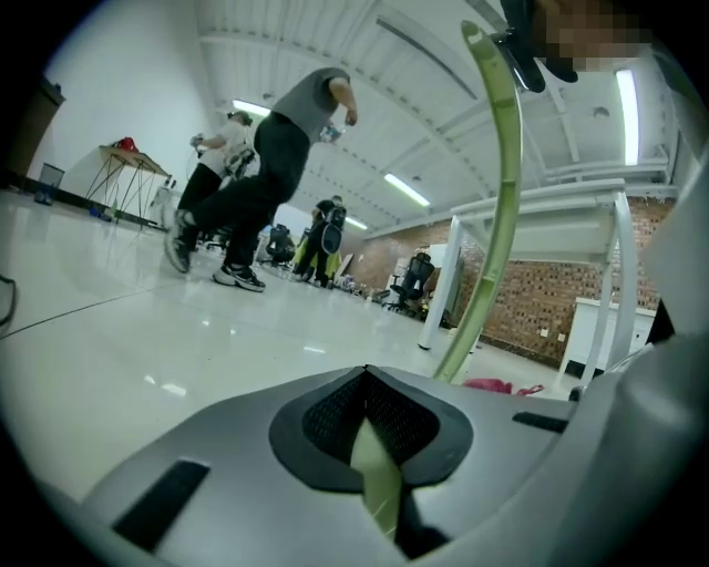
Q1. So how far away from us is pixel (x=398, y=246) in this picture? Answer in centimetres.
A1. 500.8 centimetres

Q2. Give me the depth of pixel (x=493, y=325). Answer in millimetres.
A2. 2144 millimetres

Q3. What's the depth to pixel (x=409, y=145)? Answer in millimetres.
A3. 2451 millimetres

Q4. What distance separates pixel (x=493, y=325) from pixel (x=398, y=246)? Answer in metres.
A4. 3.487 metres

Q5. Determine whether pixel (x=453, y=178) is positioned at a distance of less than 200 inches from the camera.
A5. Yes

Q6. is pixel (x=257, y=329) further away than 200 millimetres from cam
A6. Yes

